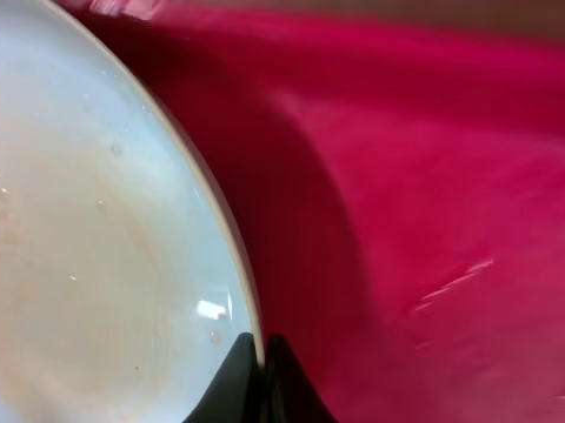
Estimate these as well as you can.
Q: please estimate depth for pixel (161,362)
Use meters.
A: 0.115 meters
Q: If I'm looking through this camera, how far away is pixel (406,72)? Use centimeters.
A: 9.0 centimeters
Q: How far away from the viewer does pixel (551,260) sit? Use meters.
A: 0.091 meters
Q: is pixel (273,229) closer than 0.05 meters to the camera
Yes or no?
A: No
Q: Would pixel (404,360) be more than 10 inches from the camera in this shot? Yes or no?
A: No
